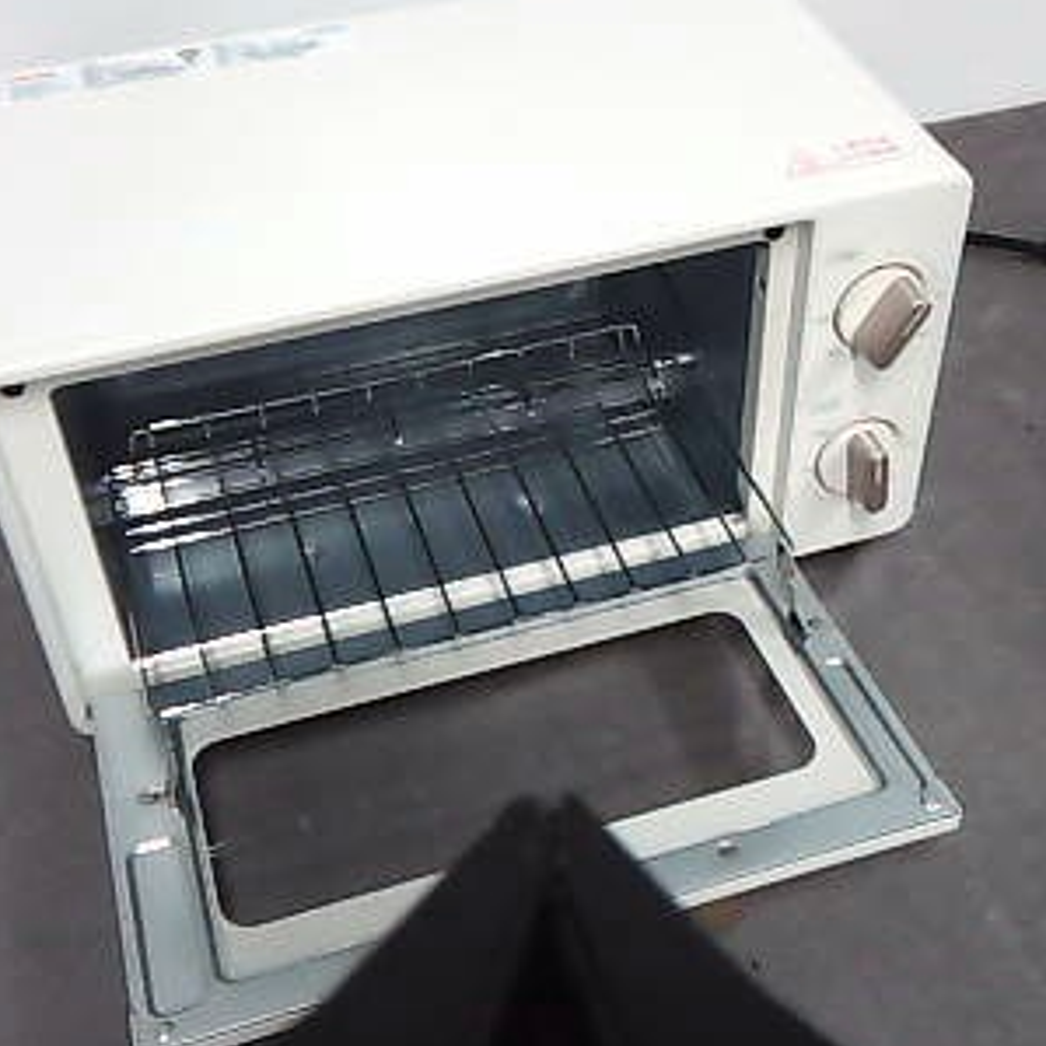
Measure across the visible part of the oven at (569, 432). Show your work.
Actual size ≈ 35.3 cm
Endpoints: (21, 585), (941, 330)
Apparent size = √((941 - 21)² + (585 - 330)²) = 955 px
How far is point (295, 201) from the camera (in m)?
0.57
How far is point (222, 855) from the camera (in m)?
0.61
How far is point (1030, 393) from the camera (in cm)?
80.0
